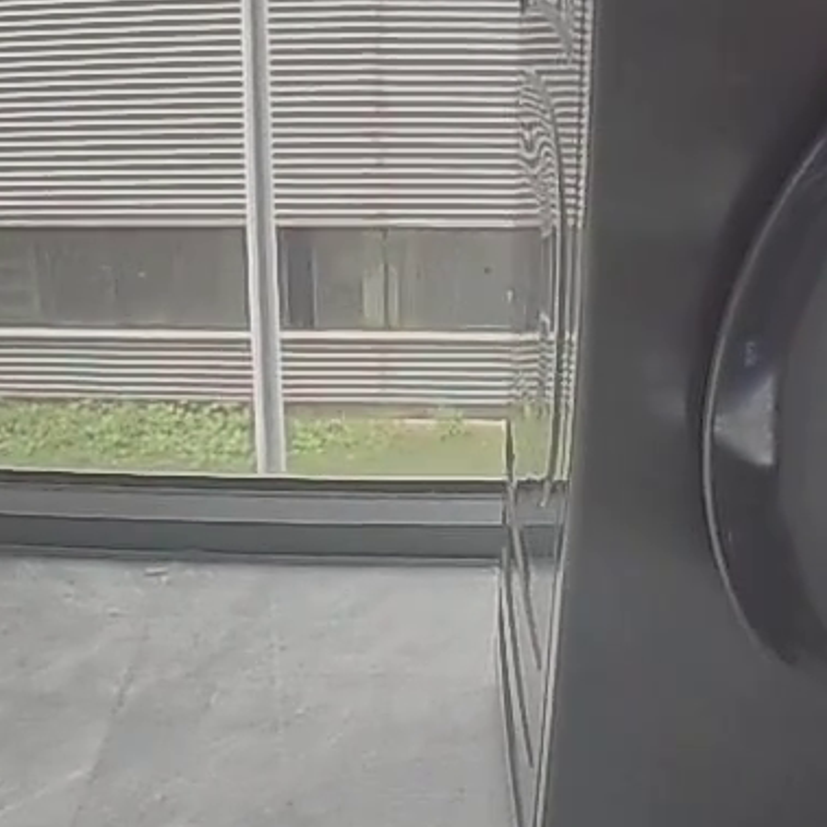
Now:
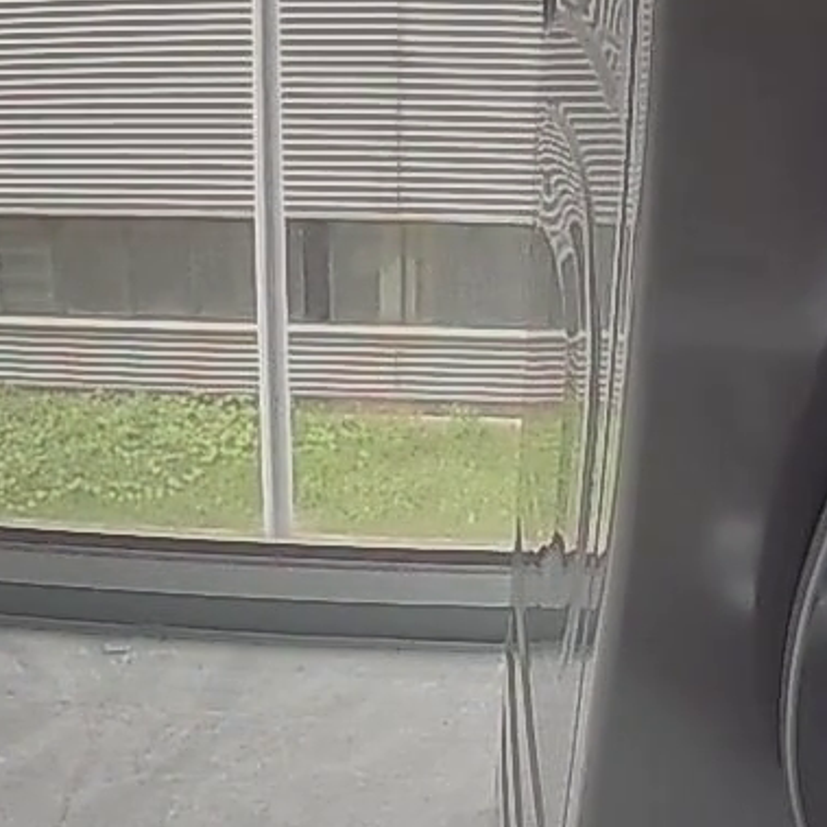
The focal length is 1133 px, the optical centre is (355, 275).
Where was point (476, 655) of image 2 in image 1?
[477, 567]
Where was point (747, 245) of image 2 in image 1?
[663, 146]
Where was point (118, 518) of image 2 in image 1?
[153, 458]
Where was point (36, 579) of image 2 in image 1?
[81, 512]
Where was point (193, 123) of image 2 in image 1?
[220, 105]
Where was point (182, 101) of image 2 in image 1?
[210, 86]
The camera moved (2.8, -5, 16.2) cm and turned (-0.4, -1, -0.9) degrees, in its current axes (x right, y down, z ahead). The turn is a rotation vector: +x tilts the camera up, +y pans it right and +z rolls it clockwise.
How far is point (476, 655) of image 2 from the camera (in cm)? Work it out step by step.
Same point in image 1: (477, 567)
Lens distortion: too large to triangulate
Depth ≈ 107.4 cm
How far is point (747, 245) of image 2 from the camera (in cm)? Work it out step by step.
Same point in image 1: (663, 146)
Lens distortion: too large to triangulate
Depth ≈ 34.1 cm
